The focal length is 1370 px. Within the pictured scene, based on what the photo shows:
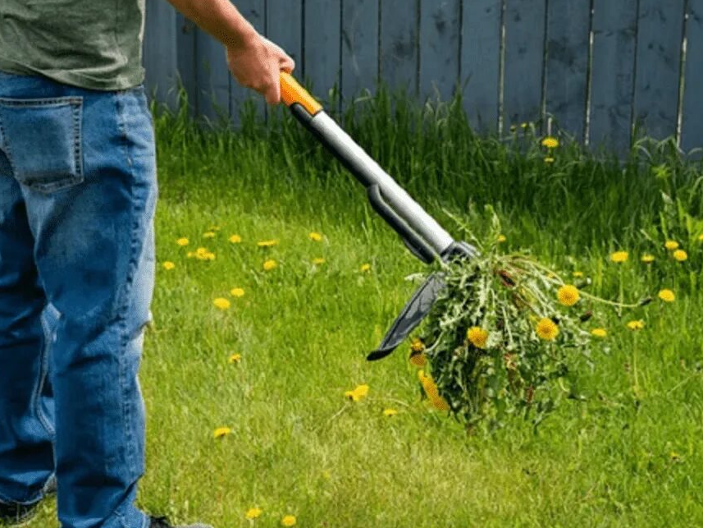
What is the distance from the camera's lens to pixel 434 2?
215 inches

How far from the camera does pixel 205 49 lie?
605 cm

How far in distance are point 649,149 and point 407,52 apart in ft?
3.59

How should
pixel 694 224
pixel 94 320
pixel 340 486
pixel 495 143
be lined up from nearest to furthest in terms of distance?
1. pixel 94 320
2. pixel 340 486
3. pixel 694 224
4. pixel 495 143

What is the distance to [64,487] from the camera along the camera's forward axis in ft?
8.67

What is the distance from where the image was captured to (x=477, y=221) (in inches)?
184

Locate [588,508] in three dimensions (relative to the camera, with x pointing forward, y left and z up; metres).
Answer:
(3.03, -0.52, -0.54)

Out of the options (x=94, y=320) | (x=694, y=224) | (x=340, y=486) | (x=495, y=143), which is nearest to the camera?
(x=94, y=320)

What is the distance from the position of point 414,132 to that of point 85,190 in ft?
10.0

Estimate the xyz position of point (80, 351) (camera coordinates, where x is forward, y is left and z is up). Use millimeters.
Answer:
(2533, 500, -162)

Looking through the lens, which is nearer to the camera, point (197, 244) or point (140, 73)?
point (140, 73)

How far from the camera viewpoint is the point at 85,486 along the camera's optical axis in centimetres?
263

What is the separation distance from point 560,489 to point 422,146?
94.2 inches

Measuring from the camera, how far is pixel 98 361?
101 inches

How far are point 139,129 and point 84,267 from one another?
270 millimetres

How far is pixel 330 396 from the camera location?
3579 millimetres

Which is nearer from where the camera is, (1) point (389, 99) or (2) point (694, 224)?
(2) point (694, 224)

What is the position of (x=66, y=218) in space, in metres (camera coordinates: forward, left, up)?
(2.46, 0.51, 0.08)

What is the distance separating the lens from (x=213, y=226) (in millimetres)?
4882

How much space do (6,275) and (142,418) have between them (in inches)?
16.0

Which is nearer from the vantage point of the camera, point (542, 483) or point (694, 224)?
point (542, 483)

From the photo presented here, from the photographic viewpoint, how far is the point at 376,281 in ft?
13.9

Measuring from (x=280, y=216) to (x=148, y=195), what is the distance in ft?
8.35
